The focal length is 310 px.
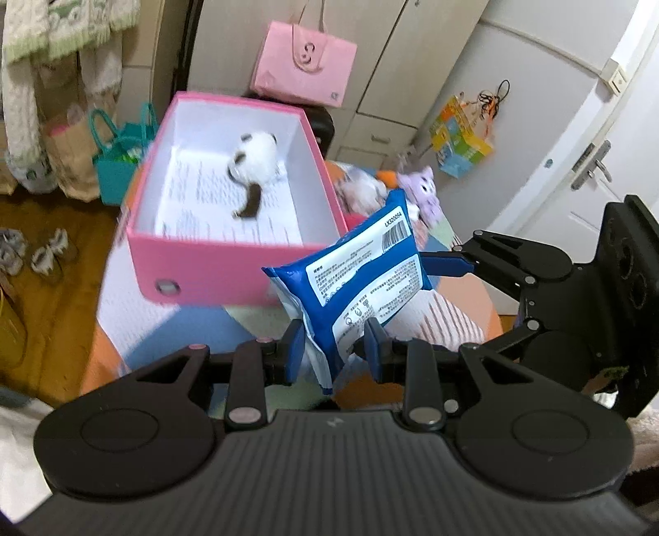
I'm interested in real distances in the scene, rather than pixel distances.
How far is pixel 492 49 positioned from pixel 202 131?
3.843ft

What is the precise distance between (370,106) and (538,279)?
122.5 centimetres

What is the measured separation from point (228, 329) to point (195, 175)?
0.253 metres

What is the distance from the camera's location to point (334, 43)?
34.52 inches

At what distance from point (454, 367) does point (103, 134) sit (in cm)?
122.1

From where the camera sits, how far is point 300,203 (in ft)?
1.426

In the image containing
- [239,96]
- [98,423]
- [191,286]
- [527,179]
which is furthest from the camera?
[239,96]

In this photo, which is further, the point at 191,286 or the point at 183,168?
the point at 183,168

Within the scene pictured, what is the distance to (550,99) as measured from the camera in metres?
0.698

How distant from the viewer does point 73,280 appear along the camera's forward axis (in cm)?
82.3

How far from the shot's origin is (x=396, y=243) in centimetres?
20.0

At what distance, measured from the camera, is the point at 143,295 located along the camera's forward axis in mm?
269

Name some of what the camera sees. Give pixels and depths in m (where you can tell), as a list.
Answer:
- patchwork tablecloth (194, 330): 0.289 m
- teal bag (115, 169): 0.781 m
- purple plush (420, 196): 0.513 m
- white door (626, 148)
- pink box (198, 264): 0.250 m
- pink bag (305, 70): 0.900 m

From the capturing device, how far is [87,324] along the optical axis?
763 mm

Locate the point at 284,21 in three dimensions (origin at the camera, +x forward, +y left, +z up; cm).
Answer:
(83.0, 16.6, 80.4)

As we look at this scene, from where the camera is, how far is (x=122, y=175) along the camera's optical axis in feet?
2.632

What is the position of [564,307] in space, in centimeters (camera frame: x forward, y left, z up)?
(14.4, -13.9, -3.2)

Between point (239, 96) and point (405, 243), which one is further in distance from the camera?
point (239, 96)
